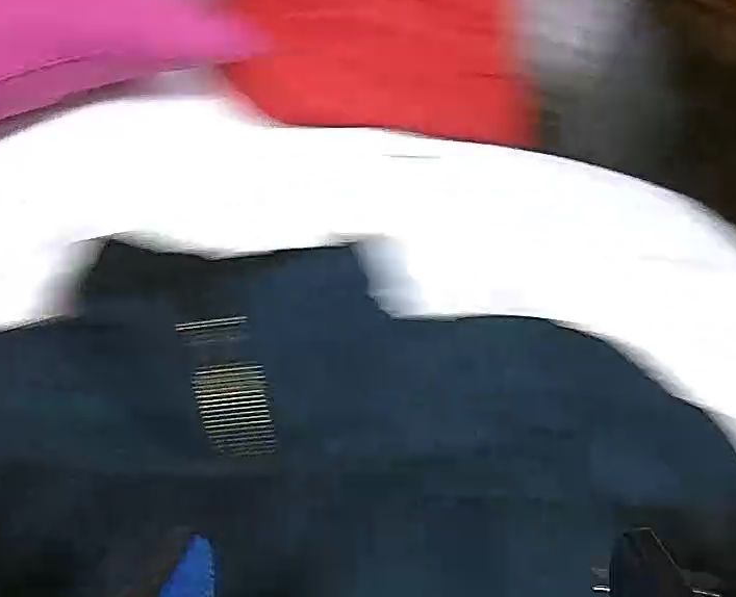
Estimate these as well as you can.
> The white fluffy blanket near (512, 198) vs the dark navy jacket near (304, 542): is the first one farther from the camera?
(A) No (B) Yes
(B) Yes
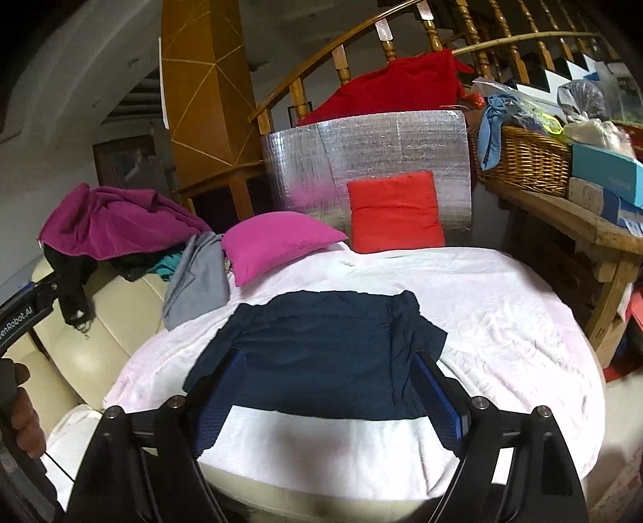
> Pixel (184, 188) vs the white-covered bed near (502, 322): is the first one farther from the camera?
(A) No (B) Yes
(B) Yes
